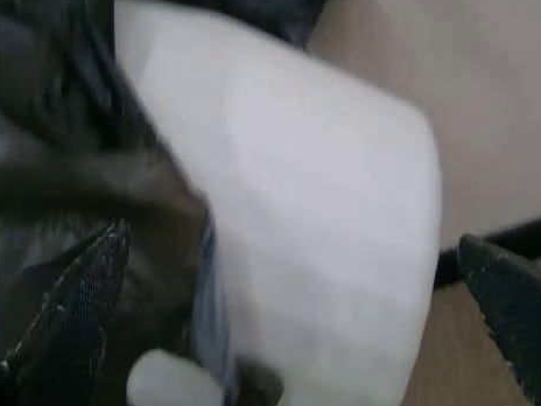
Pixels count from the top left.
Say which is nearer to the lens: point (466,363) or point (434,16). point (434,16)
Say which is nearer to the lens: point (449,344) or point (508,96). point (508,96)
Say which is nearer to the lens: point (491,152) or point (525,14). point (525,14)
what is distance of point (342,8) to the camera about 44 centimeters
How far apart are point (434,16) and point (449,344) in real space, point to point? about 34 centimeters
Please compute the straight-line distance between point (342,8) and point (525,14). about 18 centimeters
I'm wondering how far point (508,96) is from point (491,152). about 6 centimeters
